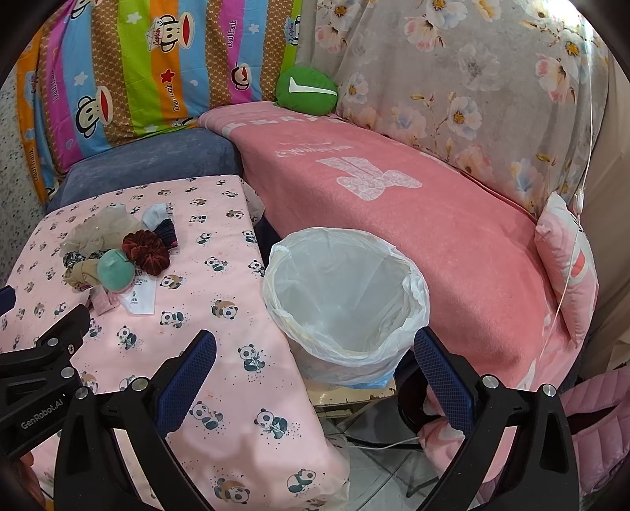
Q1. Tell which is farther away: the spot at pixel (206, 163) or the spot at pixel (225, 436).
A1. The spot at pixel (206, 163).

Q2. For the log: distance between the spot at pixel (225, 436) and the spot at pixel (288, 163)?
A2. About 60.2 cm.

Q3. Can you tell how far the spot at pixel (318, 387) is from the camera?
A3. The depth is 47.3 cm.

Q4. Find which of the spot at pixel (279, 259) and the spot at pixel (288, 163) lies farther from the camera.
A4. It's the spot at pixel (288, 163).

